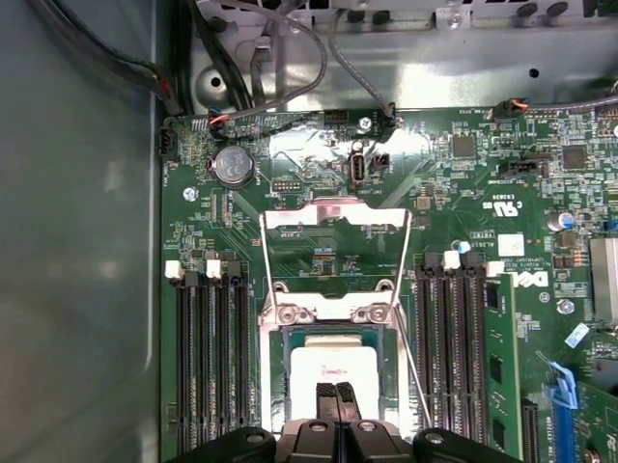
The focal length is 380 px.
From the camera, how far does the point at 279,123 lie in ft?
0.68

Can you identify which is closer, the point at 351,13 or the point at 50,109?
the point at 50,109

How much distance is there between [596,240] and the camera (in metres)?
0.19

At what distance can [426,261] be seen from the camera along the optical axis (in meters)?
0.18

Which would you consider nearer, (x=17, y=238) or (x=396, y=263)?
(x=17, y=238)

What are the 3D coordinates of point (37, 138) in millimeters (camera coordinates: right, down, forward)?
(-85, -31, 119)

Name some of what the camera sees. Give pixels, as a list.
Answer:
- cpu cover [337, 217]

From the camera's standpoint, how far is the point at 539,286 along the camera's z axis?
0.20m

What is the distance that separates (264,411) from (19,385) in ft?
0.38

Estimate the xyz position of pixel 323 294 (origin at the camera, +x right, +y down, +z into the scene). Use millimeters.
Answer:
(8, 30, 200)

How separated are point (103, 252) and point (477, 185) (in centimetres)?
18.2

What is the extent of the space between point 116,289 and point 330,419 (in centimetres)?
10.7

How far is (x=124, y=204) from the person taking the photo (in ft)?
0.57

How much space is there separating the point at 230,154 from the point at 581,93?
0.664 ft

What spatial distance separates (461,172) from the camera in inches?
7.97

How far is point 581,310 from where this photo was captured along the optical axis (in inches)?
7.71

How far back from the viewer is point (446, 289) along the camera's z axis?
19.4 centimetres

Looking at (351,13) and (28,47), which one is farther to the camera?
(351,13)
